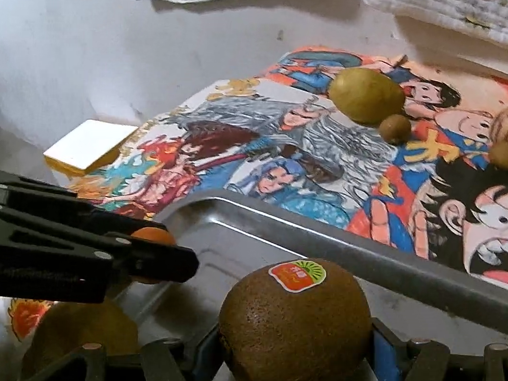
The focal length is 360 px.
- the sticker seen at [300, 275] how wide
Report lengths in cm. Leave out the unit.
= 1.7
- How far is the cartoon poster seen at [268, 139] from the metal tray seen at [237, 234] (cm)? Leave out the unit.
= 11.6
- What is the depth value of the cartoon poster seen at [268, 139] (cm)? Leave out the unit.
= 31.4
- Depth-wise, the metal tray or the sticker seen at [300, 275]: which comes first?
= sticker
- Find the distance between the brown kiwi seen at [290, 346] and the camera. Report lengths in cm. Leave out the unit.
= 11.0
